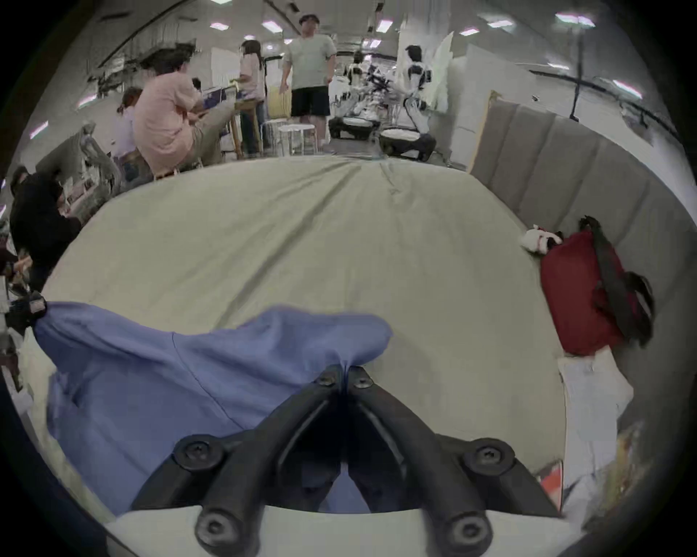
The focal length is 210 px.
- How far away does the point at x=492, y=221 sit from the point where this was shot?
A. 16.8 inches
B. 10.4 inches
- A
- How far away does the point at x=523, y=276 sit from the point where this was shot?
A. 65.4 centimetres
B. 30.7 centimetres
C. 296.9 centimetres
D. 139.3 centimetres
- B
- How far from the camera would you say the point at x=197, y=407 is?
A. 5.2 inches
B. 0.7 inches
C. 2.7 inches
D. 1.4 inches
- A
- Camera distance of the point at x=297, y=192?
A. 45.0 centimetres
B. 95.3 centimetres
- A
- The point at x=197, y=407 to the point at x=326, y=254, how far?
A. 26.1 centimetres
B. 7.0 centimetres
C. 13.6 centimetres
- A
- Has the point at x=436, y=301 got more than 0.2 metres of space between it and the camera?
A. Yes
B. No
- A
